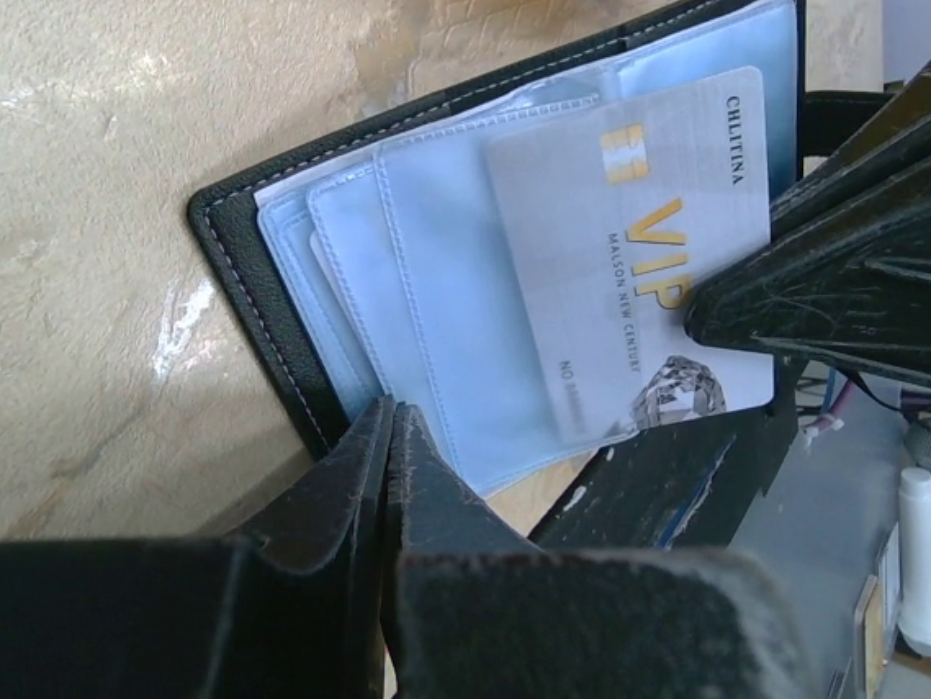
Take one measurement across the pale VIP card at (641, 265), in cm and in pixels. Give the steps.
Real size ≈ 5.3 cm
Endpoints: (523, 296), (768, 232)
Size in pixels = √((768 − 523)² + (296 − 232)²) = 253 px
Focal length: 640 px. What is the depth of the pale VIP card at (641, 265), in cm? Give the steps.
Distance = focal length × real size / size in pixels = 640 × 5.3 / 253 = 13.4 cm
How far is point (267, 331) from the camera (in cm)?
13.0
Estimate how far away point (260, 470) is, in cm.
13.5
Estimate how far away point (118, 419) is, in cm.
11.4
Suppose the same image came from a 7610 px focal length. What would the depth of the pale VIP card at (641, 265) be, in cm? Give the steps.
Distance = focal length × real size / size in pixels = 7610 × 5.3 / 253 = 159.4 cm
